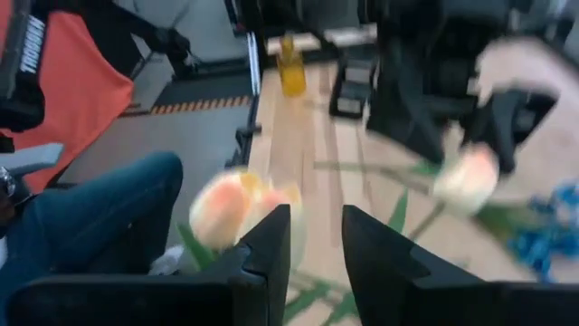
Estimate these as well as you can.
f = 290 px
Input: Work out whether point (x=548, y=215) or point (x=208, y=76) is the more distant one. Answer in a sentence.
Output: Point (x=208, y=76) is more distant.
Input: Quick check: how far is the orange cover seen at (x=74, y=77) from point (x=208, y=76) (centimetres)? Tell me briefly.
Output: Around 183.9 centimeters.
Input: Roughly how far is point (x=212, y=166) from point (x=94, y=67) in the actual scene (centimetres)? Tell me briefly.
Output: Estimated: 137.4 centimeters.
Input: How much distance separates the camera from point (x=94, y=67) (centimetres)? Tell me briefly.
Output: Looks like 226.9 centimeters.
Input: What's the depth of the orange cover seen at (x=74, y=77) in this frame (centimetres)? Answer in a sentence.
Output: The camera is 210.0 centimeters from the orange cover seen at (x=74, y=77).
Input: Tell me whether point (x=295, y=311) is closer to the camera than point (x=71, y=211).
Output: yes
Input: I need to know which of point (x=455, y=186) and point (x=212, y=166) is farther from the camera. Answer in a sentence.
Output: Point (x=212, y=166) is more distant.
